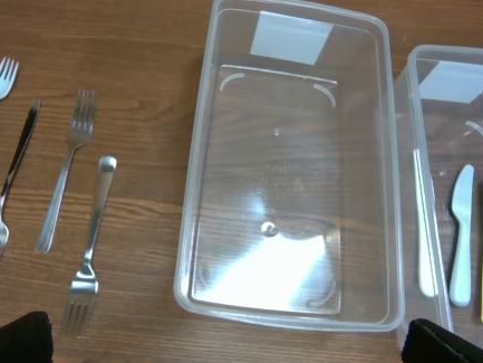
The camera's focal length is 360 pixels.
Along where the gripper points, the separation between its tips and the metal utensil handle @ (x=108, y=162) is 31 cm.
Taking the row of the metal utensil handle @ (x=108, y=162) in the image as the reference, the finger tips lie below it.
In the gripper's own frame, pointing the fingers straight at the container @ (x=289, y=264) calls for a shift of 6 cm right and 16 cm down.
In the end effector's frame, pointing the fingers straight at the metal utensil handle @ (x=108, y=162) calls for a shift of 13 cm left and 6 cm down.
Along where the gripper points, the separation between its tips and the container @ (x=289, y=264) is 25 cm.
